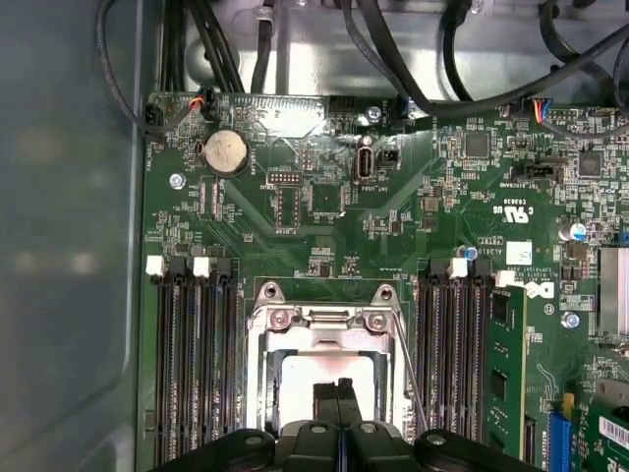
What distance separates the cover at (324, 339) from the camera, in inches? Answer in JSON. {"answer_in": 7.2}
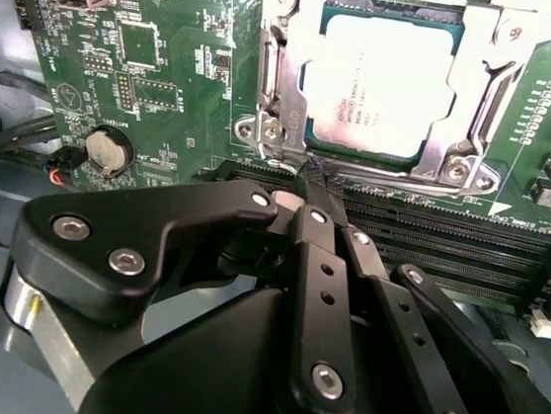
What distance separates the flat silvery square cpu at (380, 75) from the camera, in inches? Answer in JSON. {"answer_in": 5.0}
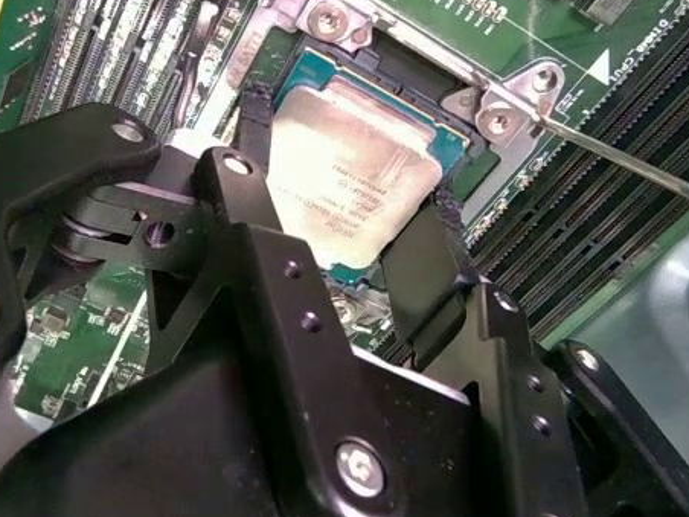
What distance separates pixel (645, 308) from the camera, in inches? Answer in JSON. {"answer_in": 6.9}
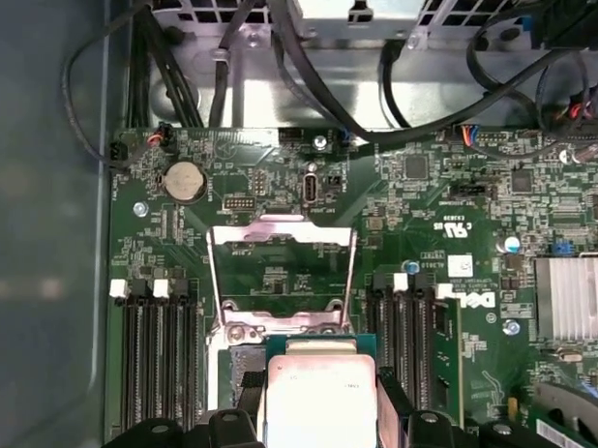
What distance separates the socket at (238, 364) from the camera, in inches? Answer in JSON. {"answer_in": 7.5}
